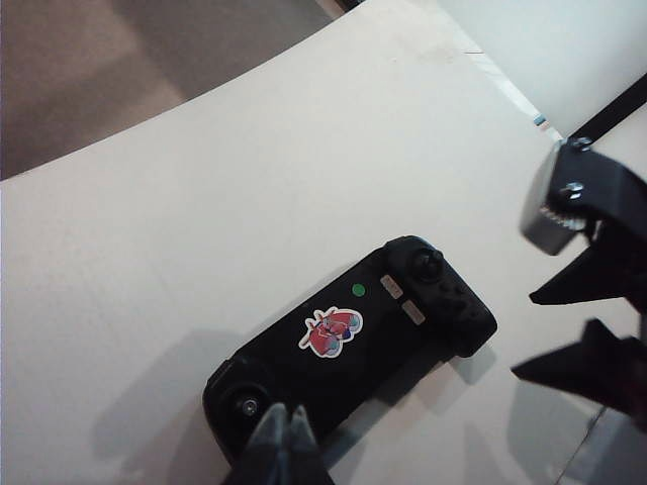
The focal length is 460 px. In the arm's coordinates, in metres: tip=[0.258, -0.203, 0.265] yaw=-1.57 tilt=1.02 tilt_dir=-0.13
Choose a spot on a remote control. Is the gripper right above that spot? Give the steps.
Remote control: at (325, 358)
Where the gripper would land: (231, 473)
Offset right in the image ≈ 0.054 m
Offset up in the image ≈ 0.072 m
Image right, in the arm's axes = (cos(yaw), sin(yaw)) = (cos(-1.57), sin(-1.57)) = (0.001, -1.000)
Image up, in the arm's axes = (-sin(yaw), cos(yaw)) = (1.000, 0.001)
Move = offset right × image right + offset up × image up = 0.054 × (0.001, -1.000) + 0.072 × (1.000, 0.001) = (0.072, -0.054) m
Goal = tip + move = (0.258, -0.203) + (0.072, -0.054) = (0.330, -0.257) m
Distance to move = √(0.072² + (-0.054)²) = 0.090 m
Lined up (within 0.02 m)? 0.090 ≥ 0.02, so no
